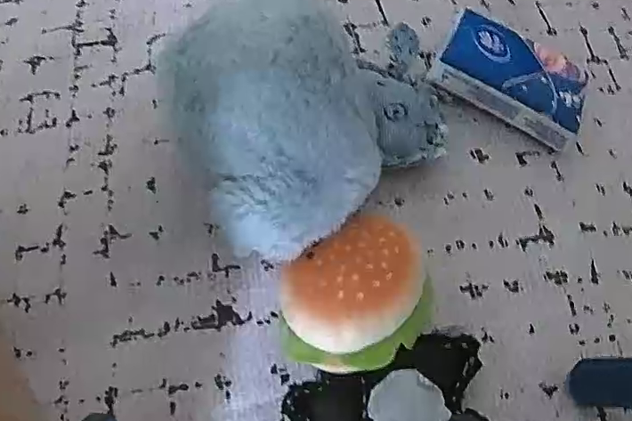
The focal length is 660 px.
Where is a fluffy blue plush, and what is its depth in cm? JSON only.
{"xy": [290, 133], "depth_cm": 20.4}
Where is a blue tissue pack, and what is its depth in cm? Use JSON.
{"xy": [528, 85], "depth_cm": 27.6}
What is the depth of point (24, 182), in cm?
27.3
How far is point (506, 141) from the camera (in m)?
0.289
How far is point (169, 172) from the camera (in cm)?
27.3
